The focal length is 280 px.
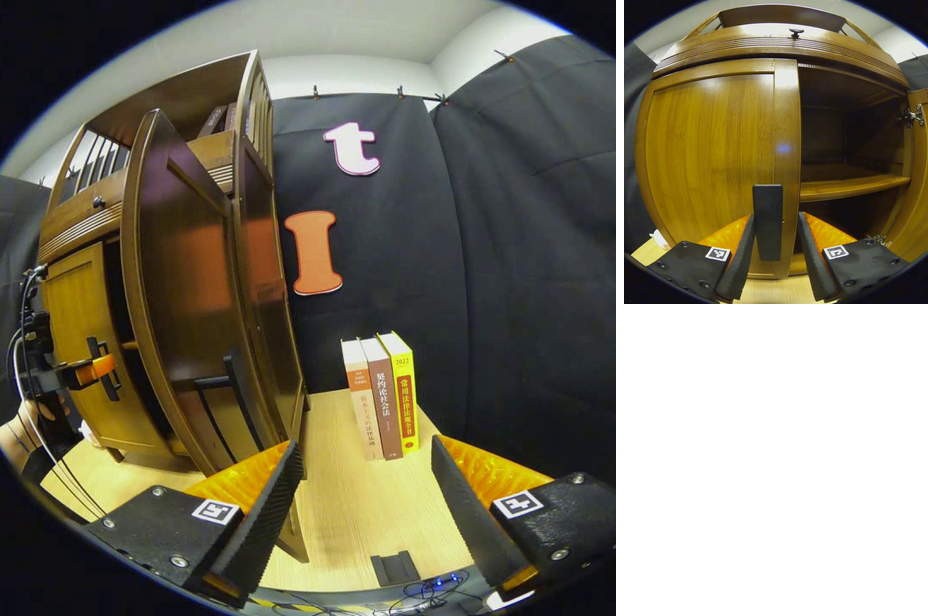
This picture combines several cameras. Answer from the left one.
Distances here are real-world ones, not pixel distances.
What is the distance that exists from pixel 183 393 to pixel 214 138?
0.469 metres

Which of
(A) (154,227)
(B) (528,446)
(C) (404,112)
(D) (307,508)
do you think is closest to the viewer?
(A) (154,227)

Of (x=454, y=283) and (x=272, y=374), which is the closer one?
(x=272, y=374)

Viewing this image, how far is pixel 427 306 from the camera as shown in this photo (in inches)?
37.51

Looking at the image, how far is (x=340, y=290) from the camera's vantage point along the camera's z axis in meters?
0.970

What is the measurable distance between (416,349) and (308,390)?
45.5cm

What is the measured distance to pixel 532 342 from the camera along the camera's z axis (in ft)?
2.103

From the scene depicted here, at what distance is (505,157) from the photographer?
2.033 feet

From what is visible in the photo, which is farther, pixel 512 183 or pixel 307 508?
pixel 512 183

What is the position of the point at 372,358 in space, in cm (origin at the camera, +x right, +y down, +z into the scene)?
(11.8, 10.6, 48.6)

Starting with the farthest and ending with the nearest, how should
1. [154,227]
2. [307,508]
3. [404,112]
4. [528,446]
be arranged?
[404,112], [528,446], [307,508], [154,227]

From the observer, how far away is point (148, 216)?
5.53 inches

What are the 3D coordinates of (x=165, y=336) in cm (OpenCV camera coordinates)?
(-8.9, 1.9, 15.2)

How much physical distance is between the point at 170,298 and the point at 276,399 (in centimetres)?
35.9

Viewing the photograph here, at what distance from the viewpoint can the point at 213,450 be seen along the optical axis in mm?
162

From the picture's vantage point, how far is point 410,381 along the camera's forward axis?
1.567 feet

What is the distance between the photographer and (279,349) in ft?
2.019

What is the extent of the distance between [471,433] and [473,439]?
0.041m

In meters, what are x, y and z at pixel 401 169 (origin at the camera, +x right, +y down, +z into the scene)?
(0.342, -0.639, 0.913)

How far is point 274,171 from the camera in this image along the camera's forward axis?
917 millimetres

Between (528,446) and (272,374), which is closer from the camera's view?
(272,374)

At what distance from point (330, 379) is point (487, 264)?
2.540 ft

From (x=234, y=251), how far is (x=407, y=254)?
28.69 inches
